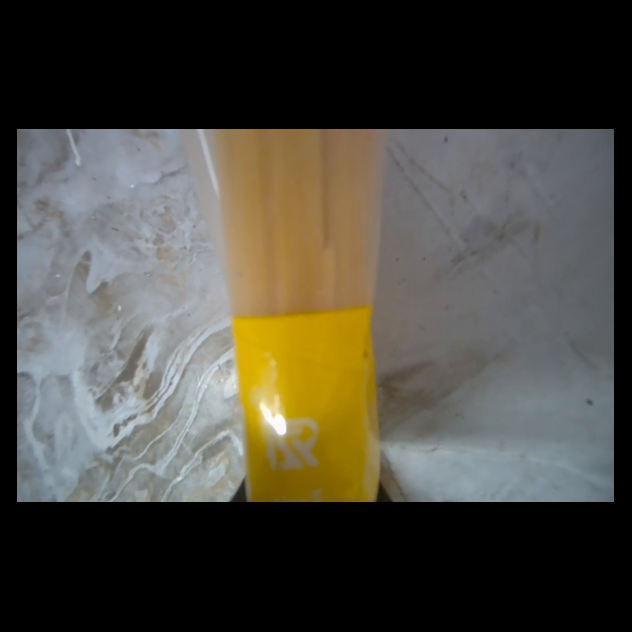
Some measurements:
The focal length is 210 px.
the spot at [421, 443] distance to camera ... 104 millimeters.
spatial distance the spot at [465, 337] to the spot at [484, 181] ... 60 millimeters.
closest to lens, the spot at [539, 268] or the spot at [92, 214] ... The spot at [539, 268].
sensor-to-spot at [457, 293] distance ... 90 millimeters.
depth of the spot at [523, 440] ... 97 millimeters.
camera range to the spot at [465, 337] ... 93 millimeters.
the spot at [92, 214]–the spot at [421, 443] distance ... 200 millimeters.
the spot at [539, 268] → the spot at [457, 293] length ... 31 millimeters.
